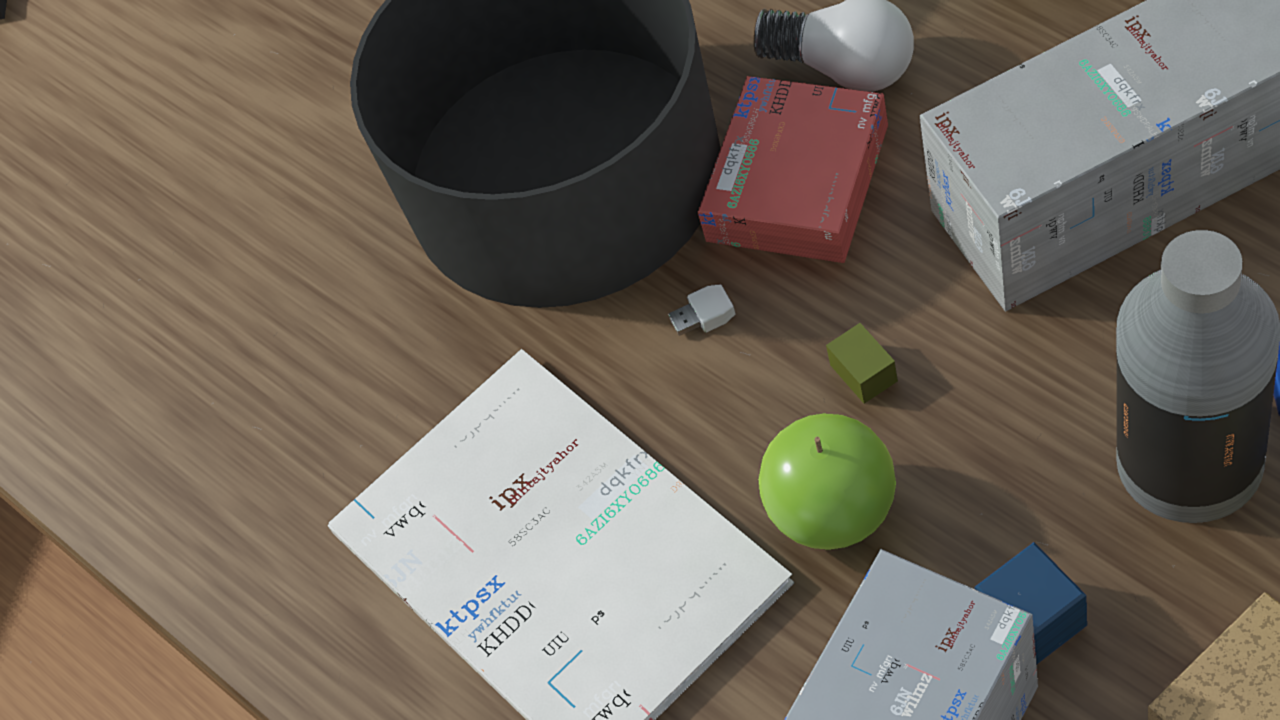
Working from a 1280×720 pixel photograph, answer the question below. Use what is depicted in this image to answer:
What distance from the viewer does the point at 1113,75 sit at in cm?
96.8

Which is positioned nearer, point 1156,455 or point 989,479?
point 1156,455

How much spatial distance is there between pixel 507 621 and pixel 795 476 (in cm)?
14.9

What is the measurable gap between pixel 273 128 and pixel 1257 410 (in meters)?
0.554

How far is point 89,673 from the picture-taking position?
1.732m

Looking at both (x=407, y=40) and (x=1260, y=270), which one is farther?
(x=407, y=40)

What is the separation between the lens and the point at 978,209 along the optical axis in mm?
961

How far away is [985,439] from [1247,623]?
6.02 inches

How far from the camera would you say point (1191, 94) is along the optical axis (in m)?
0.955

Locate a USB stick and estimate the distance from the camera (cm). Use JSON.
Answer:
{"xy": [703, 310], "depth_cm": 102.4}

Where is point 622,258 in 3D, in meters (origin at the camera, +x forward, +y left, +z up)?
(1.031, 0.009, 0.049)

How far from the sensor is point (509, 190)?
1.093 meters

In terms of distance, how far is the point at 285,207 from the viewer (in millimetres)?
1120

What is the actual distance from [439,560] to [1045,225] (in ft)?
1.037

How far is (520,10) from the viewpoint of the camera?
1.108 m

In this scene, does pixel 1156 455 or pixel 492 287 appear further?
pixel 492 287

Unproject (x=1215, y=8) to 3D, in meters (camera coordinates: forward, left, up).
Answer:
(0.978, -0.265, 0.162)

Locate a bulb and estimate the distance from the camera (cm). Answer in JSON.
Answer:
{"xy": [841, 41], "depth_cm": 105.4}

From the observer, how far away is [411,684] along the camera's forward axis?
3.143 feet
